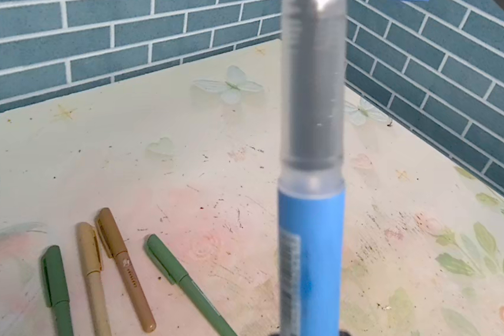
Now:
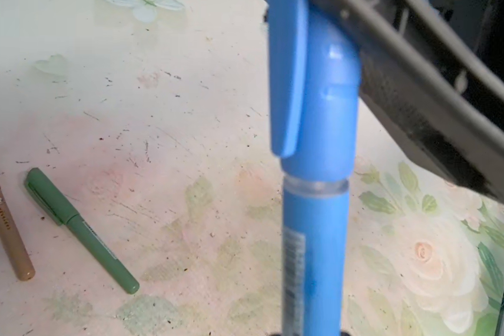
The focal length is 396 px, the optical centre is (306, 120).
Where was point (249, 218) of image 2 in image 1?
hidden
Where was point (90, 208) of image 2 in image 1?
[196, 269]
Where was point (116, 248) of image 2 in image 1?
[218, 306]
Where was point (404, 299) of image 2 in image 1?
out of view
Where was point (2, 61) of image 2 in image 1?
[124, 145]
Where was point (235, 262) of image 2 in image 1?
hidden
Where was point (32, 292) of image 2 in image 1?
out of view
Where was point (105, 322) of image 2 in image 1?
out of view
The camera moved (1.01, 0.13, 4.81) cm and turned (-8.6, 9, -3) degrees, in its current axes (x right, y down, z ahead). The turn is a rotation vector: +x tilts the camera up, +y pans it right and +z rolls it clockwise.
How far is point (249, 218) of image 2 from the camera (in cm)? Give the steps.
Same point in image 1: hidden, so can't triangulate
Depth by eye: about 41.8 cm
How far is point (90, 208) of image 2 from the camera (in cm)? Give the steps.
Same point in image 1: (196, 269)
Lens distortion: small, but non-square pixels can throw off triangulation
Depth by eye: about 36.1 cm
